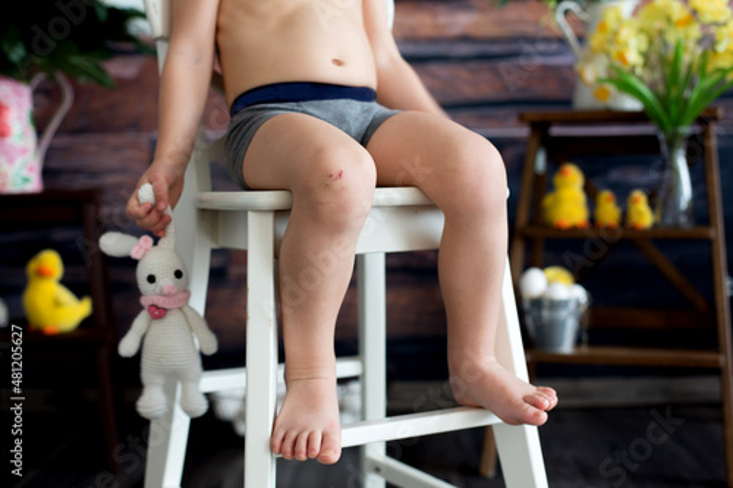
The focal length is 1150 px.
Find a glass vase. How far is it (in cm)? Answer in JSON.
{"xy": [675, 180], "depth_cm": 186.7}
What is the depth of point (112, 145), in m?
2.139
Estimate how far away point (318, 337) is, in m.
1.337
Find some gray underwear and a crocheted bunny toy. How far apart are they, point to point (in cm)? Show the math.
Gray underwear: at (318, 109), depth ≈ 146.9 cm
Crocheted bunny toy: at (161, 321), depth ≈ 140.6 cm
Gap across the image ≈ 32.7 cm
Depth gap = 146.9 − 140.6 = 6.3 cm
Straight-line distance = √(gap across the image² + depth gap²) = √(32.7² + 6.3²) = 33.3 cm
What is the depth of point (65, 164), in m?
2.137
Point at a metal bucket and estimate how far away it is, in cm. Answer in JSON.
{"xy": [553, 323], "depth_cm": 189.0}
